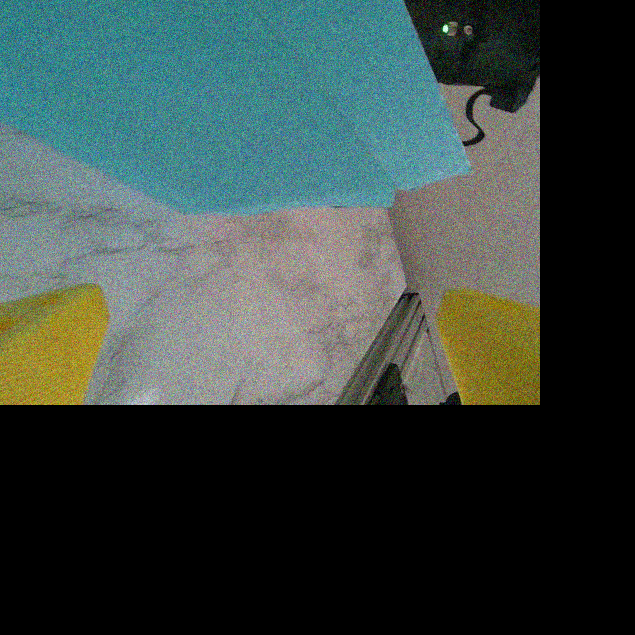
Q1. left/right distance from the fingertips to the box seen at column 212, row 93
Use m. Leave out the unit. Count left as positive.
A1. 0.021

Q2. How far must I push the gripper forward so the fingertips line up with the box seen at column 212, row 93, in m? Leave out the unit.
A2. 0.049

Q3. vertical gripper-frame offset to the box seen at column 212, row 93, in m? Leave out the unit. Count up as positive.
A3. 0.049

